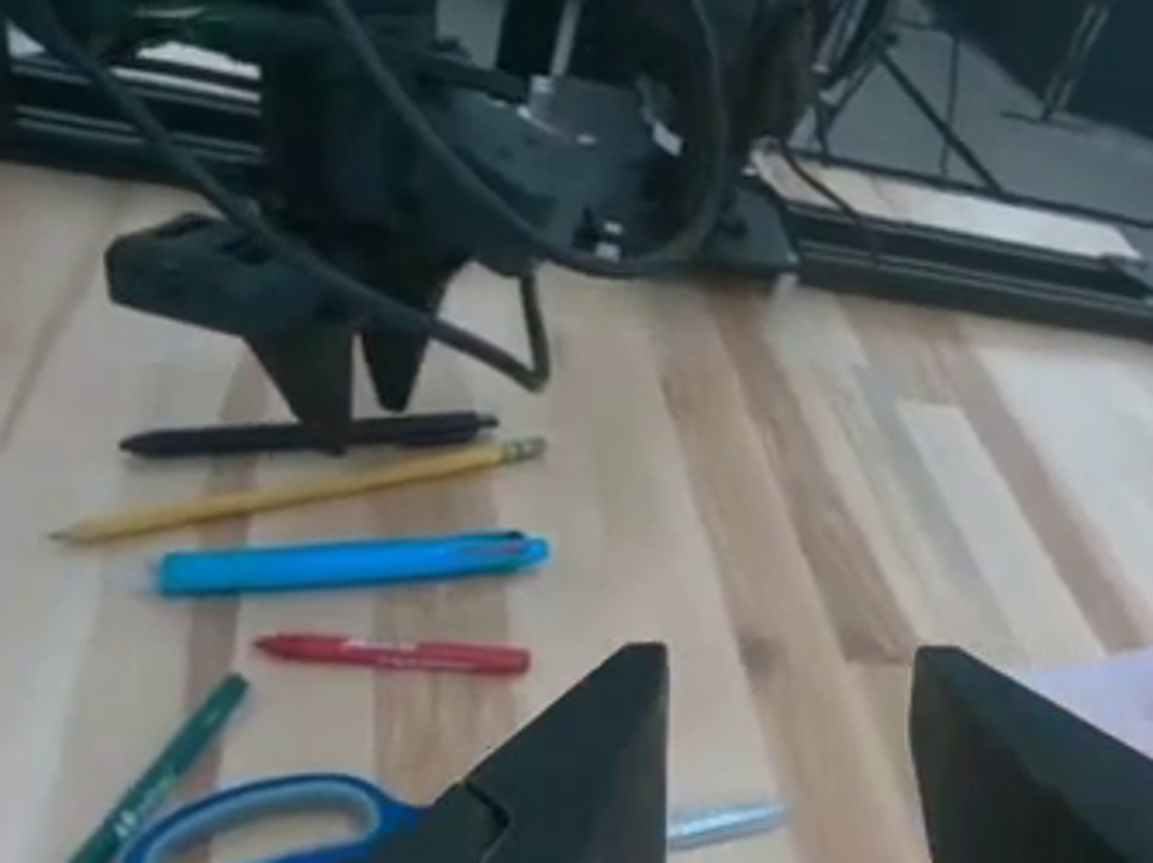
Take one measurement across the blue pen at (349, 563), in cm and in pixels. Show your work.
True size ≈ 13.3 cm
Opposite edges: (156, 576), (545, 550)
Size in the image = sqrt((545 - 156)^2 + (576 - 550)^2) = 390 px
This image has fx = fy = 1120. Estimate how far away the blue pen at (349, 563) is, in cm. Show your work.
Distance from the camera = focal length * true size / size in the image = 1120 * 13.3 / 390 = 38.2 cm
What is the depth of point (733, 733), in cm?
39.3
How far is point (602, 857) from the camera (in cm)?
6.9
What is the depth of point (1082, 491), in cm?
58.5
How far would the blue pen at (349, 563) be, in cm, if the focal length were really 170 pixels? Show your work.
Distance from the camera = focal length * true size / size in the image = 170 * 13.3 / 390 = 5.8 cm
